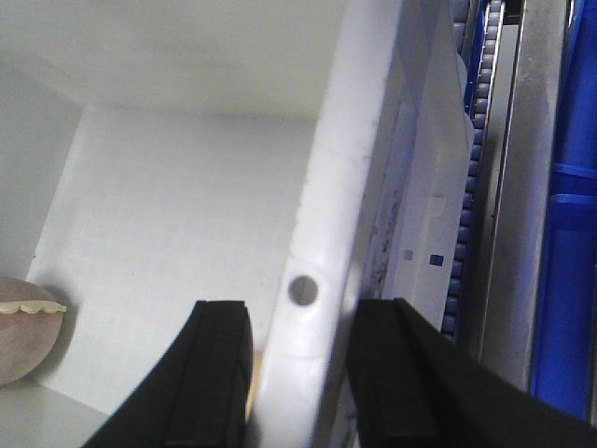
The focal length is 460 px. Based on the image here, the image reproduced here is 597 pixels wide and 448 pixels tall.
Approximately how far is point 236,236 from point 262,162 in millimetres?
62

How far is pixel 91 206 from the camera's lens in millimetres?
429

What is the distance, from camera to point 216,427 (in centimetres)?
7.1

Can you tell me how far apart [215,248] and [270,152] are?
8.9 centimetres

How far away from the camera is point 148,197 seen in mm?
412

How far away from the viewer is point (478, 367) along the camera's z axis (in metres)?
0.09

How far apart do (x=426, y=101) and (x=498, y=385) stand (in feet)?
0.47

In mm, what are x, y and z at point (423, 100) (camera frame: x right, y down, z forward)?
(50, -44, 188)

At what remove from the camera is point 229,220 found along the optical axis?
372 mm

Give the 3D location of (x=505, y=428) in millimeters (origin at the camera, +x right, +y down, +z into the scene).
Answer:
(29, 31, 66)

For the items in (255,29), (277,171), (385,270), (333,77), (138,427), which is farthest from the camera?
(277,171)

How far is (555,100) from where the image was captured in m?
0.38

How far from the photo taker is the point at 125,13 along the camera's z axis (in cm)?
24.6

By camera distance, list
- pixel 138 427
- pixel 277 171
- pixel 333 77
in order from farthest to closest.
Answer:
pixel 277 171, pixel 333 77, pixel 138 427

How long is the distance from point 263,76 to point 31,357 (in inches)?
10.86

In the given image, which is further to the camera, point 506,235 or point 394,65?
point 506,235

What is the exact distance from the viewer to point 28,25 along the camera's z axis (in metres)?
0.31

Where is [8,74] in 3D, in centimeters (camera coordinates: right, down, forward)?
(-23.5, -10.9, 37.4)

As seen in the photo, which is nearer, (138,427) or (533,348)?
(138,427)

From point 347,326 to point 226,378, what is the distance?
2.9cm

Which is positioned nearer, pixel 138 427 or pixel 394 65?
pixel 138 427

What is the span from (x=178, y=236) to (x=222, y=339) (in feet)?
0.99

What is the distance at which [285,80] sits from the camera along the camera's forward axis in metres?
0.30
